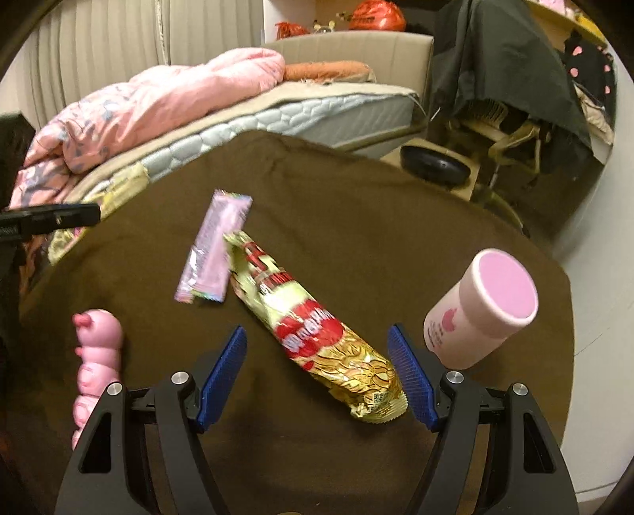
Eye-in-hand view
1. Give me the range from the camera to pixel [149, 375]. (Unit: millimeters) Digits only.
122
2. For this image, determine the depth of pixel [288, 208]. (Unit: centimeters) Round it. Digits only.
22
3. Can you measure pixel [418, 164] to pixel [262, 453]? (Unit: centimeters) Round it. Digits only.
79
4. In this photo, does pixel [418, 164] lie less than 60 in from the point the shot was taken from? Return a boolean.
True
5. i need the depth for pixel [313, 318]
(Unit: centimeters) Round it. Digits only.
11
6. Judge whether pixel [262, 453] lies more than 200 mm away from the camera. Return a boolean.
False
